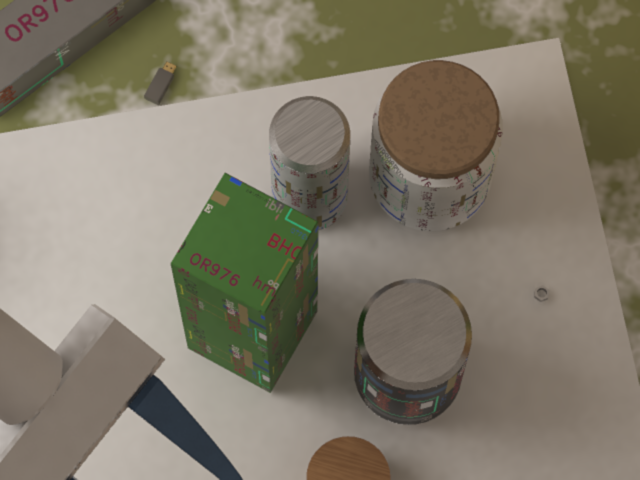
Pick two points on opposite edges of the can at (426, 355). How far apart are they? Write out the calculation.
Physical span ≈ 7.2 cm
Endpoints: (356, 337), (465, 365)
Apparent span = √((465 - 356)² + (365 - 337)²) = 113 px
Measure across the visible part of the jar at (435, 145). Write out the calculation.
Physical span ≈ 8.4 cm
Endpoints: (372, 135), (497, 156)
Apparent span = √((497 - 372)² + (156 - 135)²) = 127 px
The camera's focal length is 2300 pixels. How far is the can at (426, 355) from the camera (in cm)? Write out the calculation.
Depth = focal length × physical span / apparent span = 2300 × 7.2 / 113 = 146.5 cm
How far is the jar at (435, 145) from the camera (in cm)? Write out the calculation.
Depth = focal length × physical span / apparent span = 2300 × 8.4 / 127 = 152.1 cm
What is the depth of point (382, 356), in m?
1.47
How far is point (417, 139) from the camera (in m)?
1.50
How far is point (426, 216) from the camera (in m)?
1.57
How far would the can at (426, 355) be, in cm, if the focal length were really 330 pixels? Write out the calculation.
Depth = focal length × physical span / apparent span = 330 × 7.2 / 113 = 21.0 cm
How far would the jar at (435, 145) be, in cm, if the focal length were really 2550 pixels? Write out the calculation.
Depth = focal length × physical span / apparent span = 2550 × 8.4 / 127 = 168.7 cm
